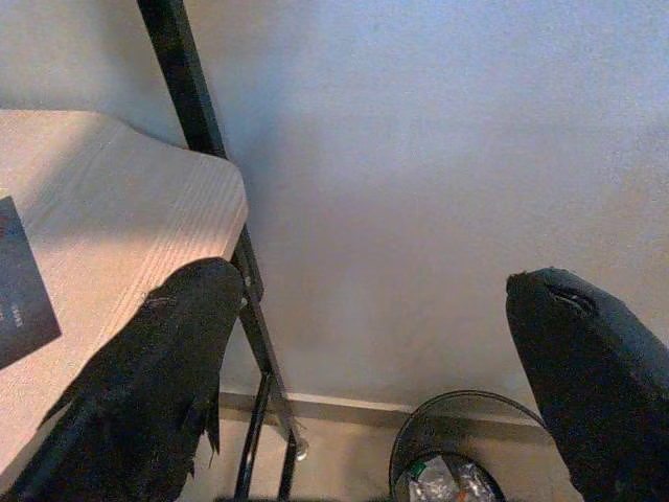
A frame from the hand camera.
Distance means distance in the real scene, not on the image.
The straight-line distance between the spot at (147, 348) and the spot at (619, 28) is 335 mm.
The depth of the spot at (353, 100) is 328 mm.
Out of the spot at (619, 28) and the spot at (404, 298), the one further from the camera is the spot at (404, 298).
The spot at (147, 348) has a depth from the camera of 67 mm.
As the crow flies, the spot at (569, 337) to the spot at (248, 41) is 292 mm.
